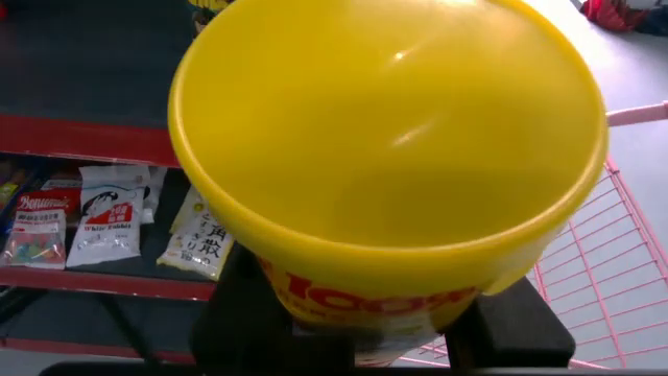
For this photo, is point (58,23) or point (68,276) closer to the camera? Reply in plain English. In the comparison between point (58,23) and point (68,276), the closer to the camera is point (58,23).
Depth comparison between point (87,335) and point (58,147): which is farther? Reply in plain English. Out of point (87,335) and point (58,147), the one further from the camera is point (87,335).
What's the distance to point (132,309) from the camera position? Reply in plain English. Looking through the camera, point (132,309) is about 100.8 cm away.
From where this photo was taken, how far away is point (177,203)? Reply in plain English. The distance between the lens and point (177,203) is 77.3 cm.
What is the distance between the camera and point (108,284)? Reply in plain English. Looking through the camera, point (108,284) is about 68.7 cm away.
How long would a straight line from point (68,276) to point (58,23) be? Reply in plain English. Point (58,23) lies at a distance from point (68,276) of about 48.3 cm.
